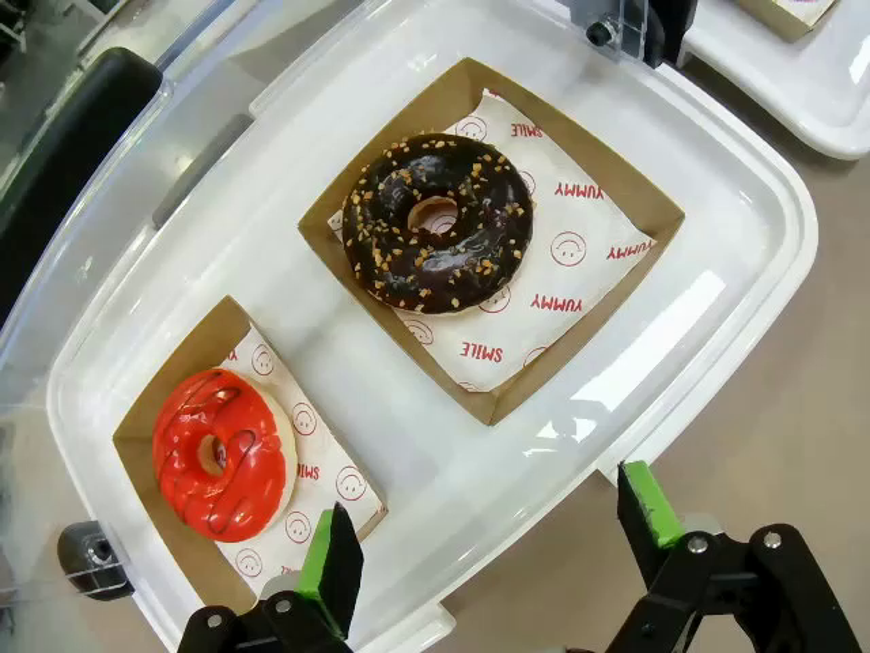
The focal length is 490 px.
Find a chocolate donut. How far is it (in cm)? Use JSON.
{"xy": [422, 271], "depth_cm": 21.3}
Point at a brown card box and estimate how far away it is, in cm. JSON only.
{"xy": [454, 94], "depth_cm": 24.1}
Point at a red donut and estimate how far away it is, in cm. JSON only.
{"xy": [222, 445], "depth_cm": 24.1}
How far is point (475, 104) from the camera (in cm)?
24.5
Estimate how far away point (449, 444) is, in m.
0.240
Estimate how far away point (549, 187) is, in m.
0.233
